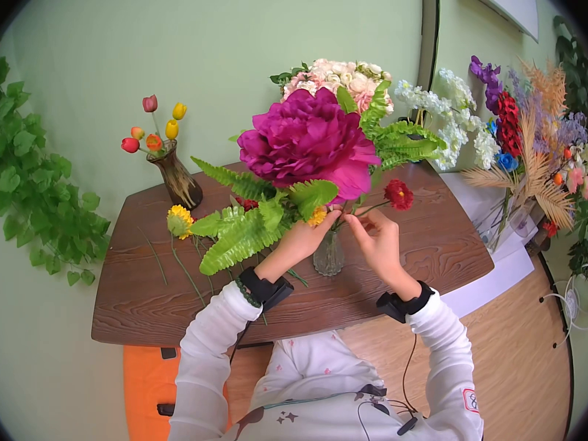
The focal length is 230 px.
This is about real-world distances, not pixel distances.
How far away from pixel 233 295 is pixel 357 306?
0.262m

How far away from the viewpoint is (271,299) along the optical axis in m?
0.349

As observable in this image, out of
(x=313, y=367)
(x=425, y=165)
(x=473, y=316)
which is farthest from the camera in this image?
(x=473, y=316)

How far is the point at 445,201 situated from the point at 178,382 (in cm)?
78.4

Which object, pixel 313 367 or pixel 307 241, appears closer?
pixel 307 241

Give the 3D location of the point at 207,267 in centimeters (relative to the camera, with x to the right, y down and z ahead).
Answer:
(-8.9, 4.8, 21.7)

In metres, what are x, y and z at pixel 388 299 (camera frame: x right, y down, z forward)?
(0.164, 0.133, 0.346)

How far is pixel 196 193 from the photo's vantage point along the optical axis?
2.082 ft

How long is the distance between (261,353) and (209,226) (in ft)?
3.289

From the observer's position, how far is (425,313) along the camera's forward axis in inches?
11.44

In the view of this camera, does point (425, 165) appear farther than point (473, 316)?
No

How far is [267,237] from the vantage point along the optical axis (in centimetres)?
24.8

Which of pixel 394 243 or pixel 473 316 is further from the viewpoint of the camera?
pixel 473 316

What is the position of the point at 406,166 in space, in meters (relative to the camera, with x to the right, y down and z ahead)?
(0.419, -0.204, 0.753)

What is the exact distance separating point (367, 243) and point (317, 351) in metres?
0.365

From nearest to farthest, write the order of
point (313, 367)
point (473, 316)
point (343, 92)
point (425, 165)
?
point (343, 92) → point (313, 367) → point (425, 165) → point (473, 316)

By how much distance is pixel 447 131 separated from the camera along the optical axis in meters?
0.589

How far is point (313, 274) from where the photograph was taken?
1.625 feet

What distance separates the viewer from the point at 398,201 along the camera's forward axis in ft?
0.862

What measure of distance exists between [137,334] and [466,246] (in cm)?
89.4

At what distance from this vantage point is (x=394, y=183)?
27.3 centimetres

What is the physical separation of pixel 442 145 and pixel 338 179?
0.156m

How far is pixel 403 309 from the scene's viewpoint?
12.97 inches
